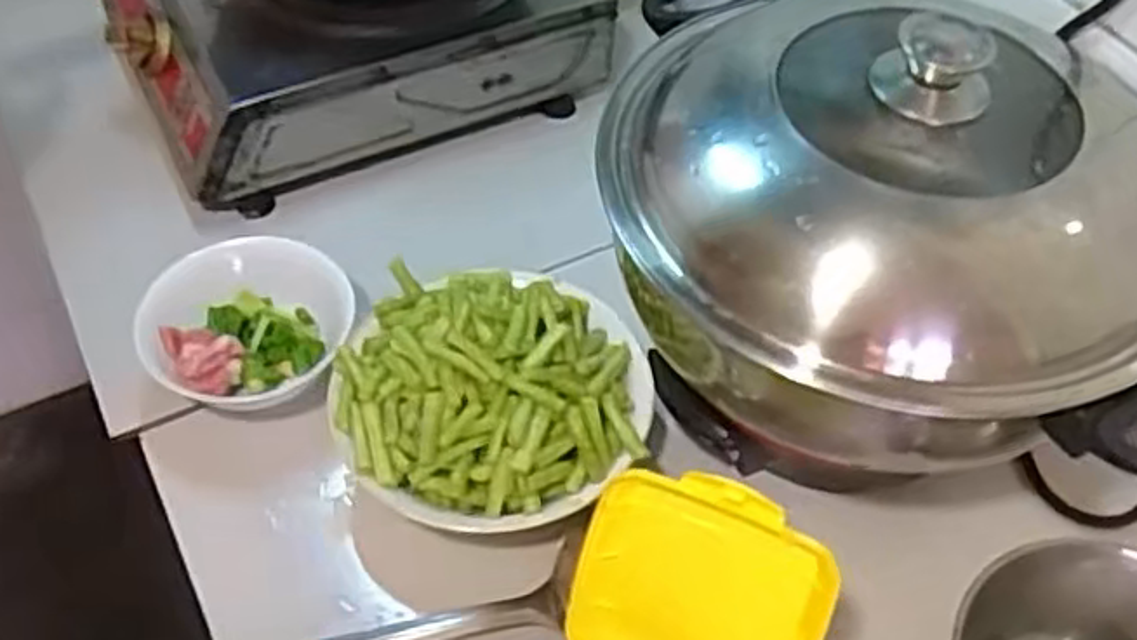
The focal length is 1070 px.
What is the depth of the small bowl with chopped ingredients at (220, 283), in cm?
70.9
